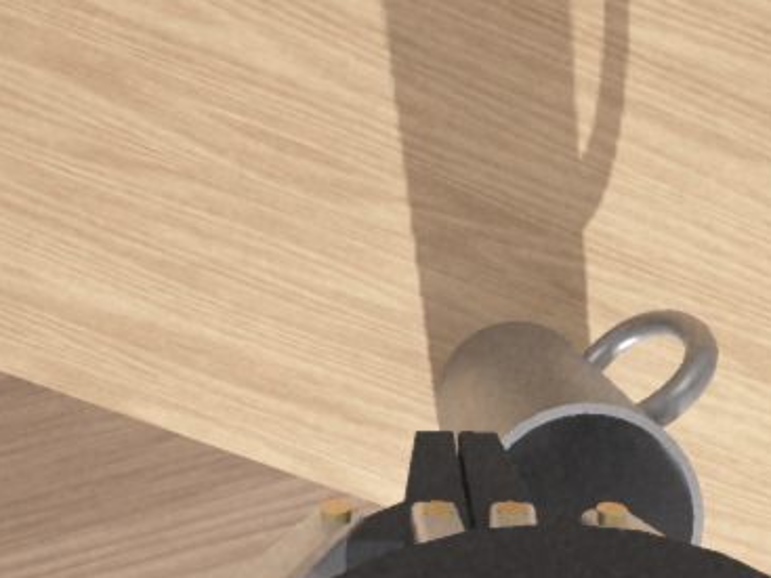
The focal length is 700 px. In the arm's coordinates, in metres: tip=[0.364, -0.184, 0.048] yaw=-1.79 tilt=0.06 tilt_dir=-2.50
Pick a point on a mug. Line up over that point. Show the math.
Mug: pixel (585, 450)
Spot straight below the gripper: (419, 312)
Offset right in the picture ≈ 0.068 m
Offset up in the picture ≈ -0.053 m
Picture right, in the arm's axes = (cos(yaw), sin(yaw)) = (cos(-1.79), sin(-1.79)) = (-0.217, -0.976)
Picture up, in the arm's axes = (-sin(yaw), cos(yaw)) = (0.976, -0.217)
Move = offset right · picture right + offset up · picture up = 0.068 · (-0.217, -0.976) + (-0.053) · (0.976, -0.217) = (-0.066, -0.055) m
Target = tip + move = (0.364, -0.184) + (-0.066, -0.055) = (0.298, -0.239) m
Distance to move = √((-0.066)² + (-0.055)²) = 0.086 m
Already lined up (within 0.02 m)? 0.086 ≥ 0.02, so no
